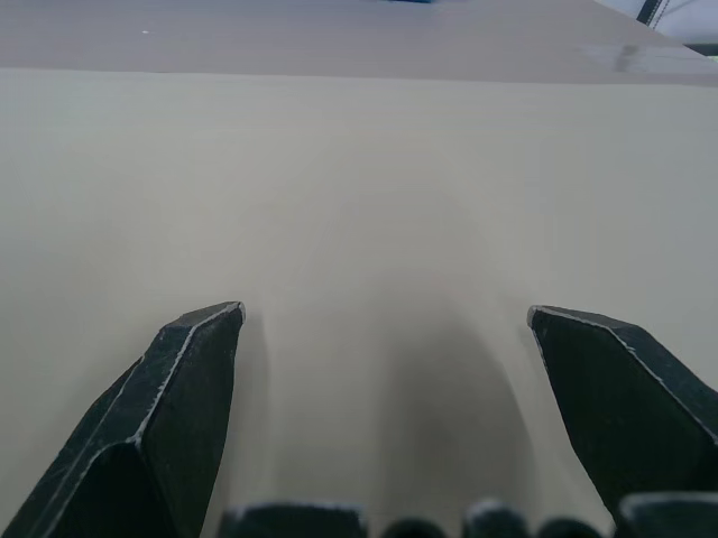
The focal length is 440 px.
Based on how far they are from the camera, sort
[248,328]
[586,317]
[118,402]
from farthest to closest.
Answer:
[248,328] > [586,317] > [118,402]

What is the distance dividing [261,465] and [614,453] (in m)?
0.063

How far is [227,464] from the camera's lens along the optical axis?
8.4 cm

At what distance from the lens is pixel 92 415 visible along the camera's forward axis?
6.2 centimetres

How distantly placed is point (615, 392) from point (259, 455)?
0.066 metres

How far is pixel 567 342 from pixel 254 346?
6.9cm

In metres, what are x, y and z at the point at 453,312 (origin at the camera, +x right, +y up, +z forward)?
(0.027, -0.012, 0.118)

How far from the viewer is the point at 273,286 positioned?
120mm

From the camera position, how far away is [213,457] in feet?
0.250

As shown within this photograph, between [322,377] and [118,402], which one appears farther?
[322,377]

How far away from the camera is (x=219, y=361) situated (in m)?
0.082

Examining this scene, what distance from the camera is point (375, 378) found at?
10.4cm

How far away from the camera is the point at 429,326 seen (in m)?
0.115

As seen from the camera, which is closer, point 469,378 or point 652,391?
point 652,391

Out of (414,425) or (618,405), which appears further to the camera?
(414,425)

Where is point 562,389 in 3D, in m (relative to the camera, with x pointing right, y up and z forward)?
(0.041, -0.024, 0.086)

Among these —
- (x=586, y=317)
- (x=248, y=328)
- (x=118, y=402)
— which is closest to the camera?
(x=118, y=402)

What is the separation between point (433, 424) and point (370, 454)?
1.5 centimetres

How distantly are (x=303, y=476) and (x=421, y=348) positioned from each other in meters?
0.041

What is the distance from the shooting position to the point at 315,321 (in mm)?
113

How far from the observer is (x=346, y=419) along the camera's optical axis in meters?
0.097

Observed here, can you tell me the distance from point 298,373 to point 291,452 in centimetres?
1.8

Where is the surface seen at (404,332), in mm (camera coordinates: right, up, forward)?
(13, -16, 113)
